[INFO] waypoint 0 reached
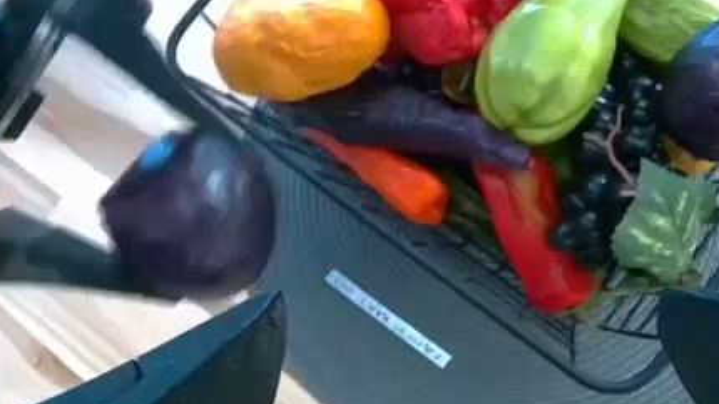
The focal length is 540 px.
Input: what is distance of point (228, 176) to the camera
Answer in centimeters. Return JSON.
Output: {"result_cm": 21.2}
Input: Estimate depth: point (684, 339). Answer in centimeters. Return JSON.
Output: {"result_cm": 9.0}
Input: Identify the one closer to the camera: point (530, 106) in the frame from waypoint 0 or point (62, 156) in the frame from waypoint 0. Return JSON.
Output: {"result": "point (530, 106) in the frame from waypoint 0"}
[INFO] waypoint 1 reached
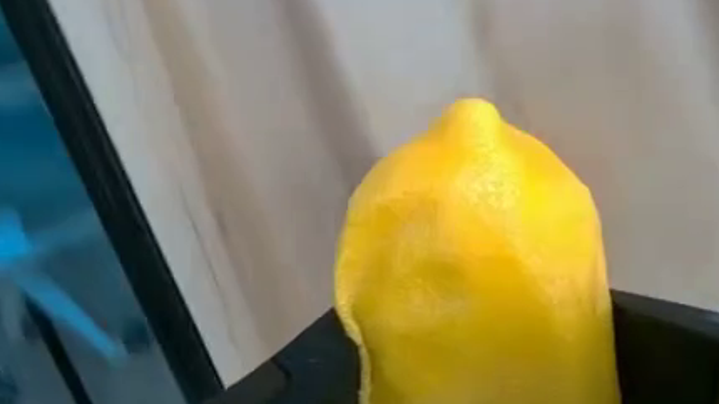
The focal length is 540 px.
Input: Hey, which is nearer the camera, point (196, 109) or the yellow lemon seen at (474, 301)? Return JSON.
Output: {"result": "yellow lemon seen at (474, 301)"}
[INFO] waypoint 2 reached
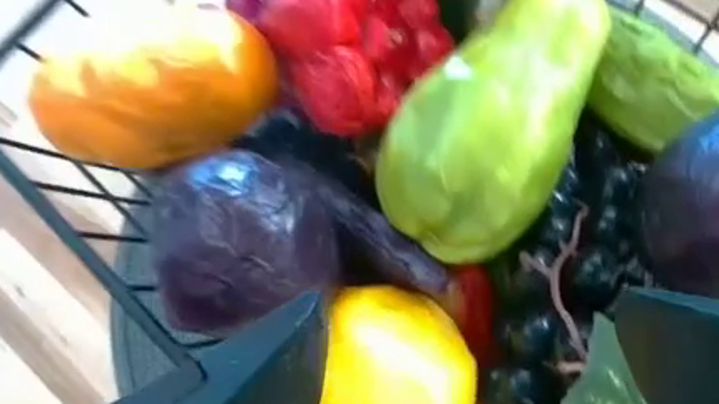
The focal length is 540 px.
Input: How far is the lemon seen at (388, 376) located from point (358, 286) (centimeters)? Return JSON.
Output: {"result_cm": 3.7}
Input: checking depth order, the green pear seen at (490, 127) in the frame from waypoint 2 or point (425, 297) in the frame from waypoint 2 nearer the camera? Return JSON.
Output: {"result": "green pear seen at (490, 127) in the frame from waypoint 2"}
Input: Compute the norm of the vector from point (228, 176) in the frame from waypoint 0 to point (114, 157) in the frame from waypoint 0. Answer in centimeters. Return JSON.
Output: {"result_cm": 26.6}
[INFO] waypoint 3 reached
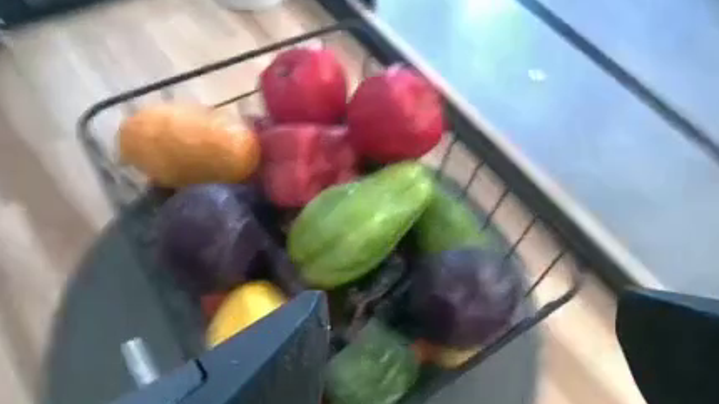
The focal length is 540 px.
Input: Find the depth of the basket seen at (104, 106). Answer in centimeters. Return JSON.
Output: {"result_cm": 39.0}
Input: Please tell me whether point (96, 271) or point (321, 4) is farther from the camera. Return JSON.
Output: {"result": "point (321, 4)"}
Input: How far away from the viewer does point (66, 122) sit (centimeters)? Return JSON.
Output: {"result_cm": 54.5}
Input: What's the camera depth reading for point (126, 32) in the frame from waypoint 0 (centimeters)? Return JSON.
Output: {"result_cm": 21.0}
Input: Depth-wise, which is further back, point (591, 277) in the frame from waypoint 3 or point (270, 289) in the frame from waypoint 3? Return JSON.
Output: {"result": "point (591, 277) in the frame from waypoint 3"}
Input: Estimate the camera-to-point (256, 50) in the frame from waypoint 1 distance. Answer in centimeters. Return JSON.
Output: {"result_cm": 16.2}
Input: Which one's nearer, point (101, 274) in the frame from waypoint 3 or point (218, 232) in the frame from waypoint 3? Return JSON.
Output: {"result": "point (218, 232) in the frame from waypoint 3"}
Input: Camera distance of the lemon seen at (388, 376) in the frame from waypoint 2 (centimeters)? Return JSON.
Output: {"result_cm": 16.5}
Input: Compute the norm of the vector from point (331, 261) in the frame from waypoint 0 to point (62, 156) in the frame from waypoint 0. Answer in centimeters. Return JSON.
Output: {"result_cm": 23.8}
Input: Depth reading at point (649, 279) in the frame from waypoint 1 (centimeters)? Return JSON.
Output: {"result_cm": 12.8}
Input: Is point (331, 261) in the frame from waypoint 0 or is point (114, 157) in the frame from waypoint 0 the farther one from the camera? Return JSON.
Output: {"result": "point (114, 157) in the frame from waypoint 0"}
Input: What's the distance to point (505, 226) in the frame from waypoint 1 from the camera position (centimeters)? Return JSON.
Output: {"result_cm": 7.8}
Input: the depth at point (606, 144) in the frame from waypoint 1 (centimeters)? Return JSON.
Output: {"result_cm": 12.6}
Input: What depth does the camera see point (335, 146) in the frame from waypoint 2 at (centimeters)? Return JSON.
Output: {"result_cm": 23.2}
